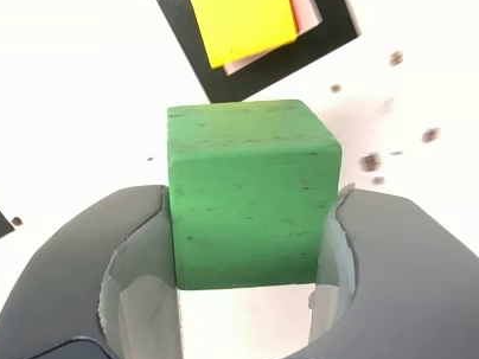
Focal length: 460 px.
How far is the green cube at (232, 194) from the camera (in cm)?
10.2
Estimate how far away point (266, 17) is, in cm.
26.2
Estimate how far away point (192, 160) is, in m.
0.101
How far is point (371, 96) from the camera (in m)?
0.290
